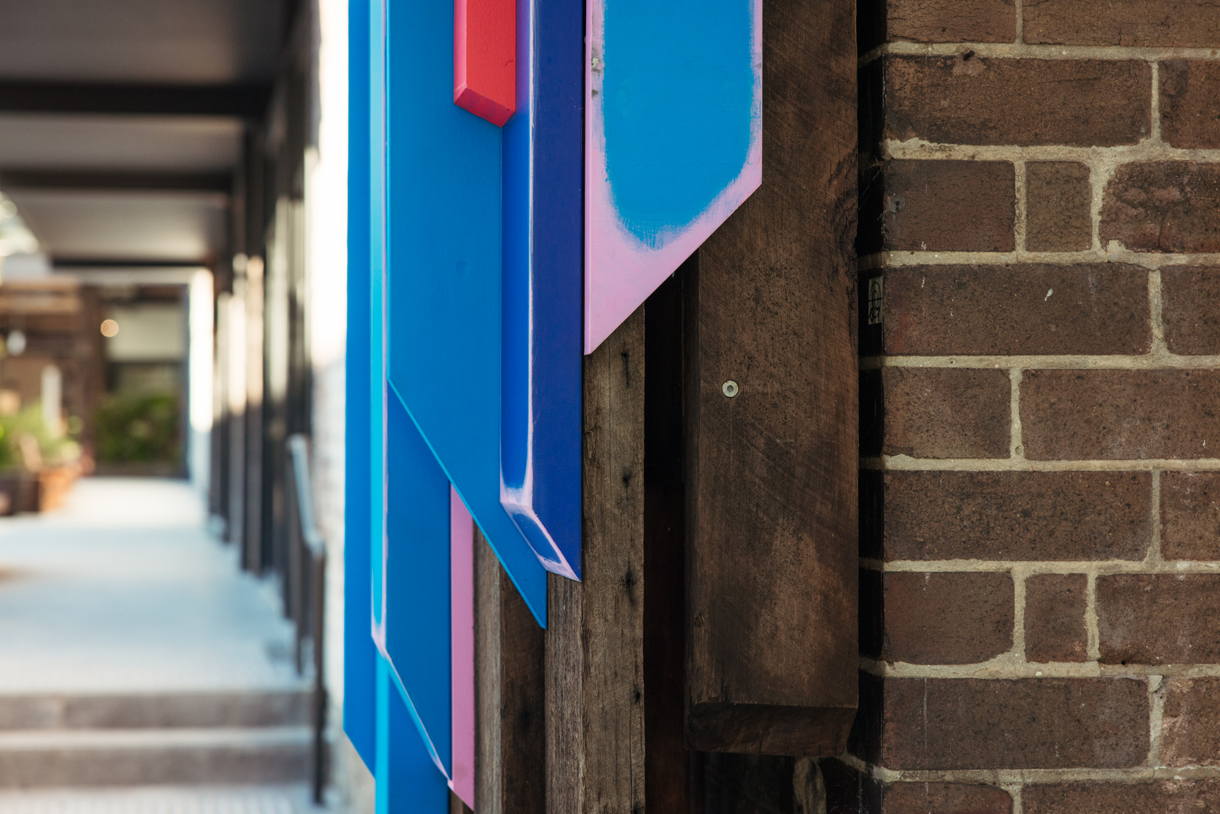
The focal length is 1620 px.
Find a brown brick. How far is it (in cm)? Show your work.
Pixel: (1018, 100)
Edges: (886, 98), (1150, 103)
Span in the image = √((1150 − 886)² + (103 − 98)²) = 264 px
Physical span ≈ 22.5 cm
Depth = focal length × physical span ÷ span in the image = 1620 × 22.5 ÷ 264 = 138.1 cm
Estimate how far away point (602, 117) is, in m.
1.337
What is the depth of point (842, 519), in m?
1.375
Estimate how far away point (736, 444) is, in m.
1.370
